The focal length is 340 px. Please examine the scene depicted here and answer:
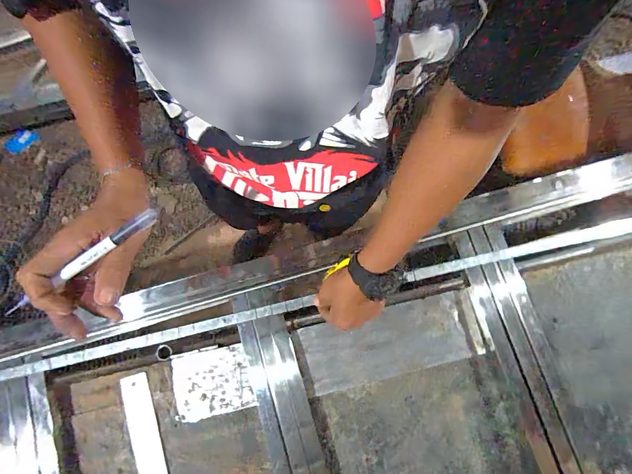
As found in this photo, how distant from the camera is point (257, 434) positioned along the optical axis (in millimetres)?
541

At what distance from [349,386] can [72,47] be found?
568 millimetres

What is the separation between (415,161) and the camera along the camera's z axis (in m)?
0.378

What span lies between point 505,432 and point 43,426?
2.368ft

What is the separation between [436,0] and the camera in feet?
0.709

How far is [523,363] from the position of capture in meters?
0.559

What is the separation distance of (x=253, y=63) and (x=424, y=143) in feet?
0.646

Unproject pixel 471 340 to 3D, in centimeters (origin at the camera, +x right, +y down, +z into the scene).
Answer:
(25.7, 17.3, 57.9)

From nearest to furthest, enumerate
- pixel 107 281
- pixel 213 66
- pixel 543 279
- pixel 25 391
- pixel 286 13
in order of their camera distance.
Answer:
1. pixel 286 13
2. pixel 213 66
3. pixel 107 281
4. pixel 25 391
5. pixel 543 279

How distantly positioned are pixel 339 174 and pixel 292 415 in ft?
1.230

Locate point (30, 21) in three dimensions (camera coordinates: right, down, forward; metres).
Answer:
(-0.265, -0.199, 0.313)

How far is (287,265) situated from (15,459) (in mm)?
496

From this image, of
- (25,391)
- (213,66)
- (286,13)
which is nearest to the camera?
(286,13)

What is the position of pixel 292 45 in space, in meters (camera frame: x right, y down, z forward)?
(-0.017, -0.131, 0.238)

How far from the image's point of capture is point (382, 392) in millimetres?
563

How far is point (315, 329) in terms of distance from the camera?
1.880 feet

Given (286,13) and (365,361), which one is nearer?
(286,13)

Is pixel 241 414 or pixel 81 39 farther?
pixel 241 414

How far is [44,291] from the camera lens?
285mm

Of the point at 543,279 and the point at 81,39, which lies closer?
the point at 81,39

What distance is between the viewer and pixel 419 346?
0.578m

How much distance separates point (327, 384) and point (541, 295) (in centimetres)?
40.2

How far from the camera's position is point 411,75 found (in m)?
0.288
